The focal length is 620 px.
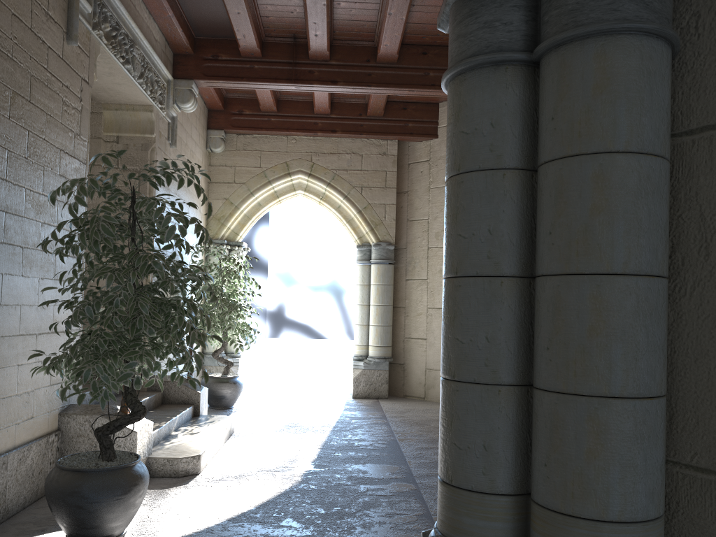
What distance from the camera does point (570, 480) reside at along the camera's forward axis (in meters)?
1.19

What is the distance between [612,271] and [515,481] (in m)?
0.49

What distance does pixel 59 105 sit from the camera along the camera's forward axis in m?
3.20

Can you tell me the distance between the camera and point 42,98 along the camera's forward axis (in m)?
3.01

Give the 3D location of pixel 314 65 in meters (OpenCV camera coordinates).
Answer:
(-0.37, -2.02, 5.39)

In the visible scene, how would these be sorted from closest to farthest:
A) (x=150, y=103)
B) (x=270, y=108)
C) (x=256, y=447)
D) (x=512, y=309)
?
(x=512, y=309) < (x=256, y=447) < (x=150, y=103) < (x=270, y=108)

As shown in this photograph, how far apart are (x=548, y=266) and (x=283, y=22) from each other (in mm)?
4543

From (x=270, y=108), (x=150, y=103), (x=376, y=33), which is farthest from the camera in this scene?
(x=270, y=108)

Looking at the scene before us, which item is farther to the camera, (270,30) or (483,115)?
(270,30)

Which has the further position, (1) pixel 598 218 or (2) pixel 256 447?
(2) pixel 256 447

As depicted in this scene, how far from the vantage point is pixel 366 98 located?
22.4 ft

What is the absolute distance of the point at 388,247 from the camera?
275 inches

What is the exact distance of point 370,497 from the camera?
3248 millimetres

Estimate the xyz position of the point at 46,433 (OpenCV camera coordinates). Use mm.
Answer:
(-1589, 696, 3160)

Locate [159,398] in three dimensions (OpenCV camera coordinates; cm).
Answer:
(-153, 78, 478)

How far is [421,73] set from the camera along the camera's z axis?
17.8 feet

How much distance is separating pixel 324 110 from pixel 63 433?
15.0 ft

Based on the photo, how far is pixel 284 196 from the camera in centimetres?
715

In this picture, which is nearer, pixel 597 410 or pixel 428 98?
pixel 597 410

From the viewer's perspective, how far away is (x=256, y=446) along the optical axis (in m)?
4.38

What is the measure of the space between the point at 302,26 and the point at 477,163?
434cm

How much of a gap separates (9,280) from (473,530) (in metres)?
2.37

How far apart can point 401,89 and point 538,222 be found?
446cm
